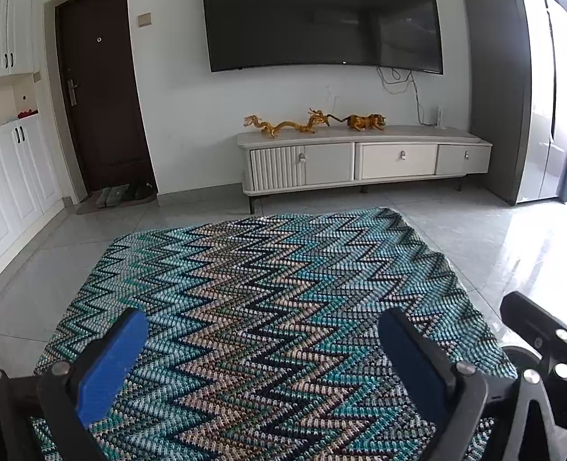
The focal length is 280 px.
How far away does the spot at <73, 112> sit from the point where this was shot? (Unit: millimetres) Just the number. 1810
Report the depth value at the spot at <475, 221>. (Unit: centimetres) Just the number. 138.2
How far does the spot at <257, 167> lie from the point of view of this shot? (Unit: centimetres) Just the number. 145.2
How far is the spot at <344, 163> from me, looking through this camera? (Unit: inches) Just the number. 59.9
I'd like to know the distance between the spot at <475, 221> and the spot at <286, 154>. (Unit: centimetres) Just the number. 120.4
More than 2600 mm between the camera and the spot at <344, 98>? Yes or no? No.
